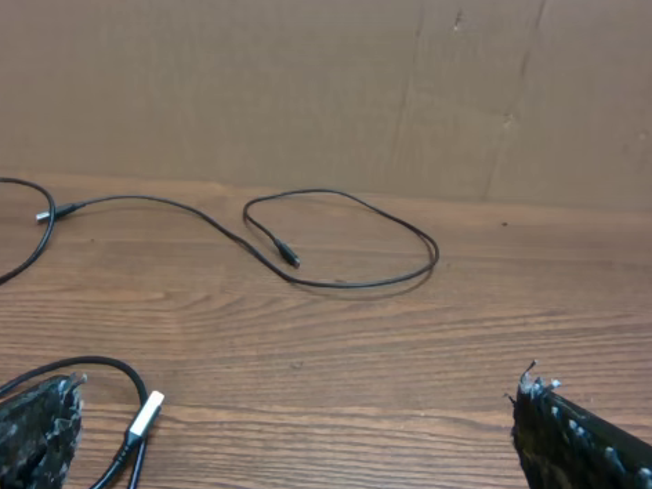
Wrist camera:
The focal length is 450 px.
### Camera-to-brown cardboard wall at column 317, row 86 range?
56.5 cm.

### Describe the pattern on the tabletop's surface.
Brown wood grain with dark streaks.

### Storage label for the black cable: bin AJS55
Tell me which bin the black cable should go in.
The black cable should go in bin AJS55.

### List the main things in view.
Black cables, gripper fingers, a tabletop and a plain backdrop.

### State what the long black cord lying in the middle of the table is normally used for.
It is normally used to carry power or data between electronic devices.

